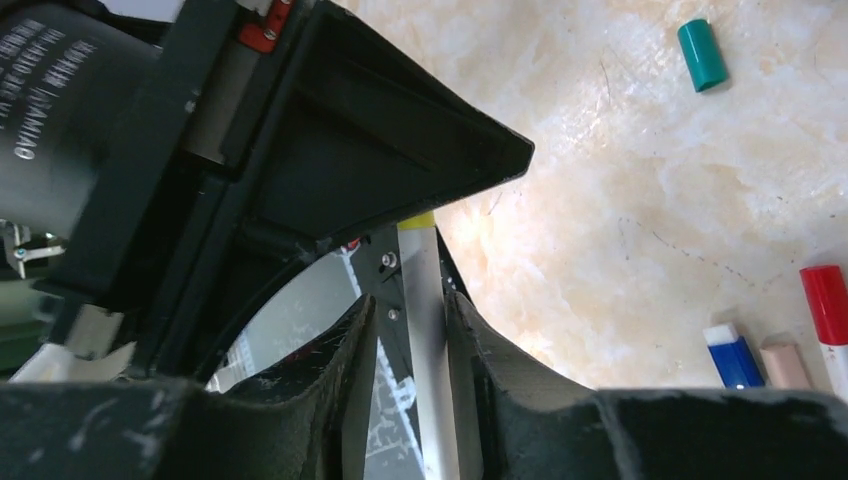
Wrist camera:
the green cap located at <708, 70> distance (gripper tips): 16.9 cm
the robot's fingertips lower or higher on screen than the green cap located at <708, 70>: lower
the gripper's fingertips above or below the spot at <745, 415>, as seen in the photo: above
